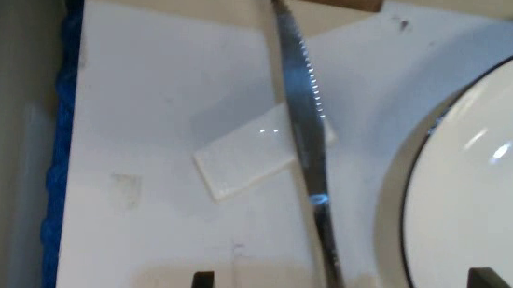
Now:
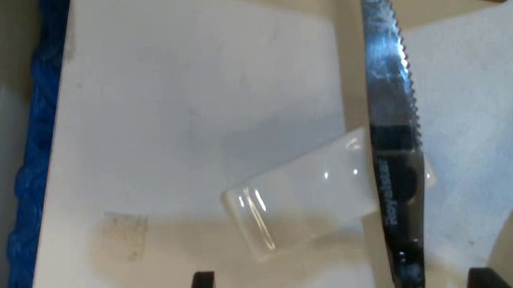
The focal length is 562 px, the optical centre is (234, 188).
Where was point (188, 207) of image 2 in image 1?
[169, 167]
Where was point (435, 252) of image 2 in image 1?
[340, 188]
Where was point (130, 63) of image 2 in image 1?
[125, 68]
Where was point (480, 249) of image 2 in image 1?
[373, 185]
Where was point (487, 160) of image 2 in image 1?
[373, 122]
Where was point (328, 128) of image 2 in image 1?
[264, 105]
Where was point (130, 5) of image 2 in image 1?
[124, 27]
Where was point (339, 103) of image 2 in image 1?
[271, 88]
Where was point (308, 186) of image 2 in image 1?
[249, 146]
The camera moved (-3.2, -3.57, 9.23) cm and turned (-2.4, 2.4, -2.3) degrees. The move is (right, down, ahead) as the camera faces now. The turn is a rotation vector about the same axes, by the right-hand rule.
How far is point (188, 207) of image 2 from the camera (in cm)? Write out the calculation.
Same point in image 1: (169, 167)
Lens distortion: small
With the camera's turn undone = (169, 167) rotated by (2.4, -2.4, 2.3) degrees = (146, 140)
Shift in y = 140 - 207 = -67 px
Pixels from centre = 140 - 188 = -48 px
Depth = (focal length * move down - pixels from centre * move ahead) / shift = (562 * (-3.57) - (-48) * 9.23) / (-67) = (-2006.34 - (-443.04)) / (-67) = -1563.3 / (-67) = 23.3 cm
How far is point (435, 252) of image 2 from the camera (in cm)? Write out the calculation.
Same point in image 1: (340, 188)
Lens distortion: small
With the camera's turn undone = (340, 188) rotated by (2.4, -2.4, 2.3) degrees = (316, 168)
Shift in x = 316 - 435 = -119 px
Pixels from centre = 316 - 234 = 82 px
Depth = (focal length * move right - pixels from centre * move ahead) / shift = (562 * (-3.2) - 82 * 9.23) / (-119) = (-1798.4 - 756.86) / (-119) = -2555.26 / (-119) = 21.5 cm
